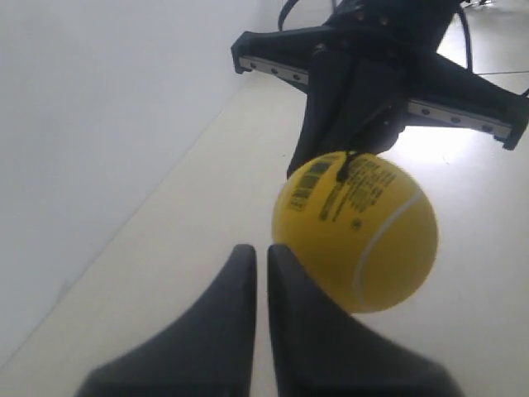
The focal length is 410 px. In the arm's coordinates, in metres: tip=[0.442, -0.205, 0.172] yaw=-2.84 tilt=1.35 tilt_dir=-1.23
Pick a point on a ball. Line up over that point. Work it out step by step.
Ball: at (331, 229)
Spot straight below the gripper: below the image
Offset right in the image ≈ 0.021 m
Offset up in the image ≈ 0.018 m
Image right, in the arm's axes = (cos(yaw), sin(yaw)) = (cos(-2.84), sin(-2.84)) = (-0.955, -0.297)
Image up, in the arm's axes = (-sin(yaw), cos(yaw)) = (0.297, -0.955)
Move = offset right · image right + offset up · image up = 0.021 · (-0.955, -0.297) + 0.018 · (0.297, -0.955) = (-0.015, -0.023) m
Goal = tip + move = (0.442, -0.205) + (-0.015, -0.023) = (0.427, -0.228) m
Distance to move = √((-0.015)² + (-0.023)²) = 0.027 m
Lined up before the move (within 0.02 m)? 0.027 ≥ 0.02, so no
